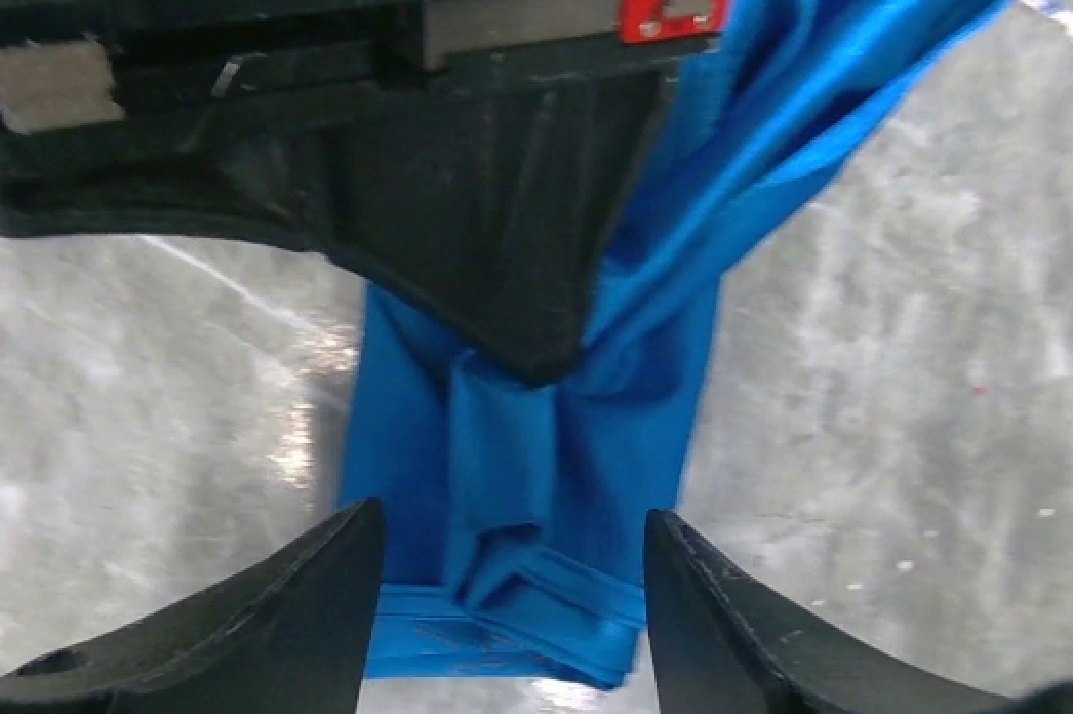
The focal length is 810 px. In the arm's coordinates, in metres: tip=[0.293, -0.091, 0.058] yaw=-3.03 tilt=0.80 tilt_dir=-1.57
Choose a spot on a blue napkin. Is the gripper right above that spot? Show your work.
Blue napkin: at (518, 493)
Where the gripper would land: (506, 506)
Error right in the picture ≈ 0.002 m
Error up in the picture ≈ 0.003 m
Picture right, in the arm's axes = (cos(yaw), sin(yaw)) = (cos(-3.03), sin(-3.03)) = (-0.994, -0.111)
Picture up, in the arm's axes = (-sin(yaw), cos(yaw)) = (0.111, -0.994)
Move = error right × picture right + error up × picture up = 0.002 × (-0.994, -0.111) + 0.003 × (0.111, -0.994) = (-0.002, -0.003) m
Goal = tip + move = (0.293, -0.091) + (-0.002, -0.003) = (0.291, -0.094) m
Length of the move = √((-0.002)² + (-0.003)²) = 0.004 m
Lined up (within 0.02 m)? 0.004 < 0.02, so yes
